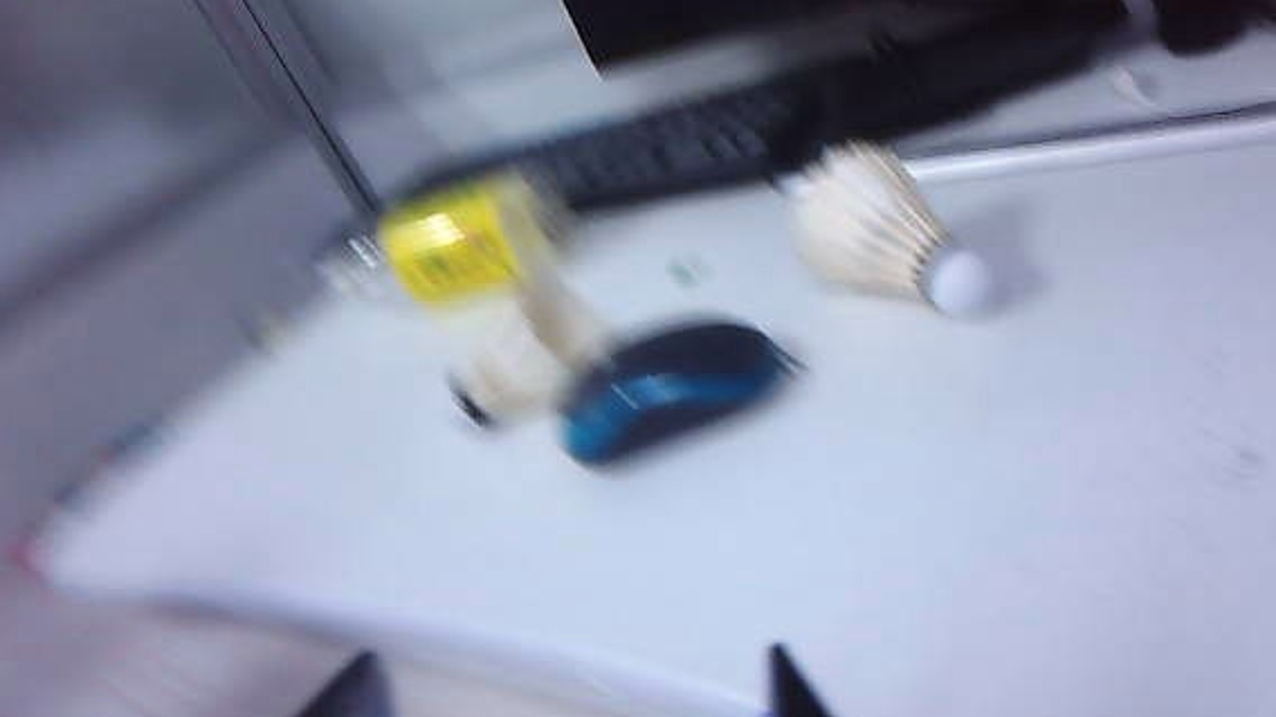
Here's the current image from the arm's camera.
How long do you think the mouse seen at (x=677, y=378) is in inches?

3.6

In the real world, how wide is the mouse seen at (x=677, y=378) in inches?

1.7

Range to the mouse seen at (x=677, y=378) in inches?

15.8

